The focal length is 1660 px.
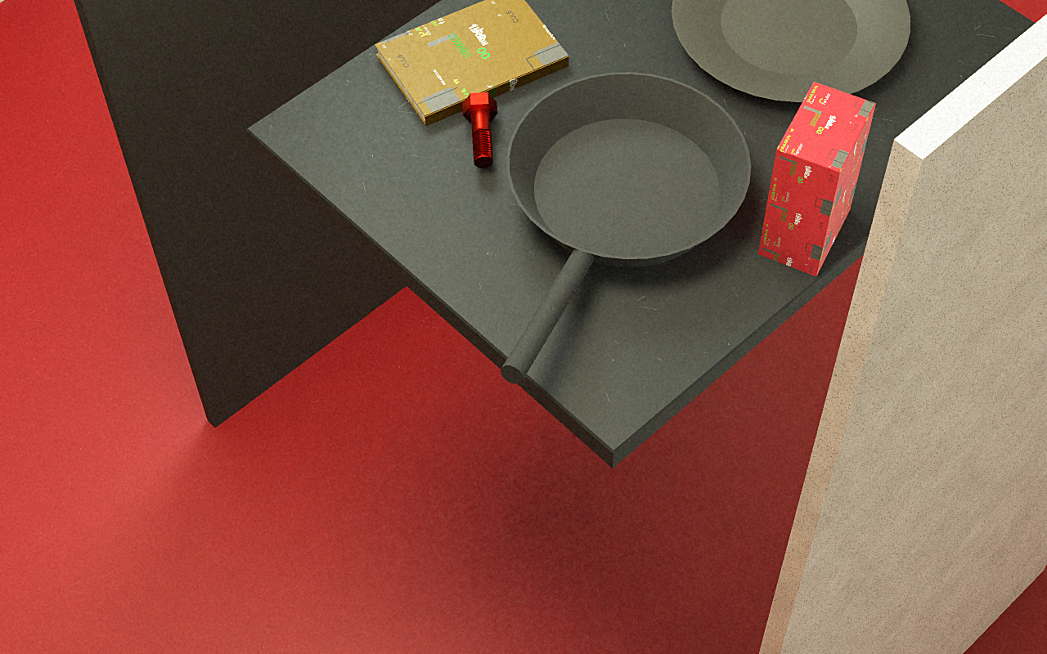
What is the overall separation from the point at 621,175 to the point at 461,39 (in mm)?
243

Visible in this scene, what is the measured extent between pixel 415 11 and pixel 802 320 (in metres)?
0.843

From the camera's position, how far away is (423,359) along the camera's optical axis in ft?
8.738

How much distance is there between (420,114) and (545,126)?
0.137m

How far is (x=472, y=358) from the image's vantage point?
8.738ft

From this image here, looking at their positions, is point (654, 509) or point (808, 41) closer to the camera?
point (808, 41)

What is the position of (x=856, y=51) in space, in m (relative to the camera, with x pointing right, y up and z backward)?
(0.353, 0.293, -1.763)

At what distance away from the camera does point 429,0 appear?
90.64 inches

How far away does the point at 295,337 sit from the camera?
8.522 ft

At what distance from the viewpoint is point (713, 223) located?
1623 mm

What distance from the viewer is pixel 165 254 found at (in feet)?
7.323

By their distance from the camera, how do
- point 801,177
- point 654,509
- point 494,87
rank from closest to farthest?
point 801,177, point 494,87, point 654,509

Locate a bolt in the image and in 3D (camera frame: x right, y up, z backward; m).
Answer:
[480,121], at (-0.044, 0.209, -1.685)

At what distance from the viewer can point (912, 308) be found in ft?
3.522

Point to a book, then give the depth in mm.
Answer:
(470, 56), 1750 mm

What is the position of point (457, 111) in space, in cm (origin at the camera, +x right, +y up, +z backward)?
(-6.8, 22.4, -172.4)

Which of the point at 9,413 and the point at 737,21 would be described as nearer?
the point at 737,21

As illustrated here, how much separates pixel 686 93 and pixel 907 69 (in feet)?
0.829

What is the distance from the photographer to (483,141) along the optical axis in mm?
1670
